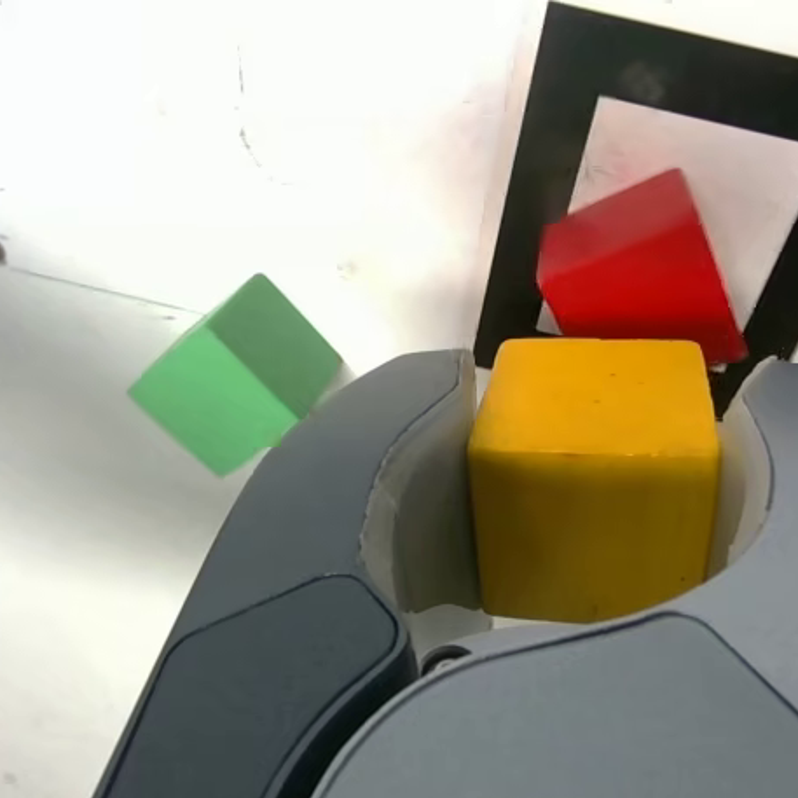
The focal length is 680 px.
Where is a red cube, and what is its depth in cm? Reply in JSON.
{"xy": [626, 266], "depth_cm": 16.1}
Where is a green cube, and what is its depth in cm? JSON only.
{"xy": [250, 371], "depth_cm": 19.1}
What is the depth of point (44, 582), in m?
0.326
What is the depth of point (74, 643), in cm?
35.2
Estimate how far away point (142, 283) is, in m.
0.225
